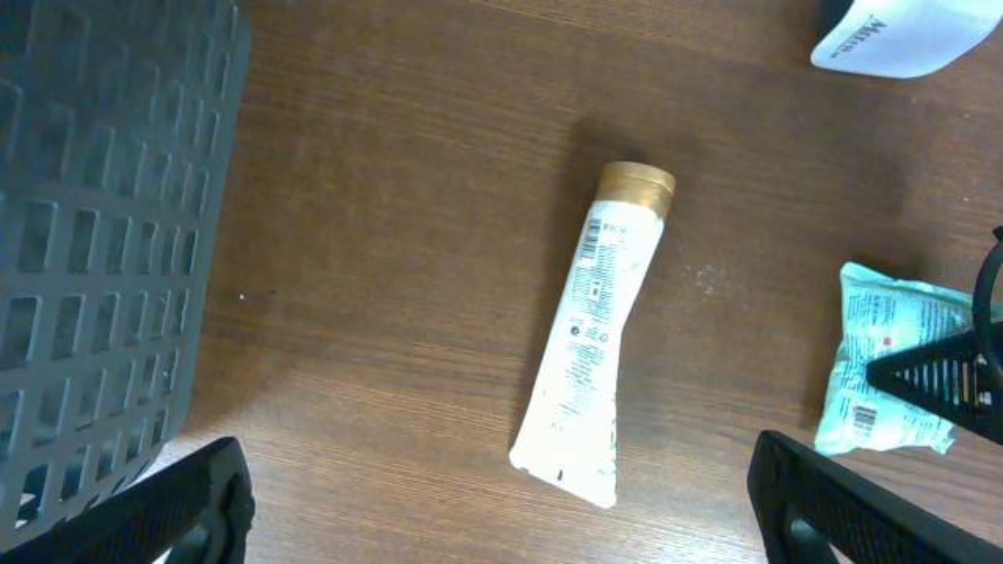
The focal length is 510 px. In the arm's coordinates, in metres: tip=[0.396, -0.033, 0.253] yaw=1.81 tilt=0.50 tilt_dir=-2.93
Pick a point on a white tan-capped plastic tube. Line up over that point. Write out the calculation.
White tan-capped plastic tube: at (566, 441)
Spot straight below the gripper: (496, 346)
Gap right in the picture ≈ 0.045 m
Gap up in the picture ≈ -0.057 m
Picture right, in the arm's axes = (cos(yaw), sin(yaw)) = (cos(1.81), sin(1.81)) = (-0.237, 0.972)
Picture up, in the arm's axes = (-sin(yaw), cos(yaw)) = (-0.972, -0.237)
Move = gap right × picture right + gap up × picture up = 0.045 × (-0.237, 0.972) + (-0.057) × (-0.972, -0.237) = (0.045, 0.057) m
Target = tip + move = (0.396, -0.033) + (0.045, 0.057) = (0.441, 0.024) m
Length of the move = √(0.045² + 0.057²) = 0.073 m
Lined up before the move (within 0.02 m)? 0.073 ≥ 0.02, so no
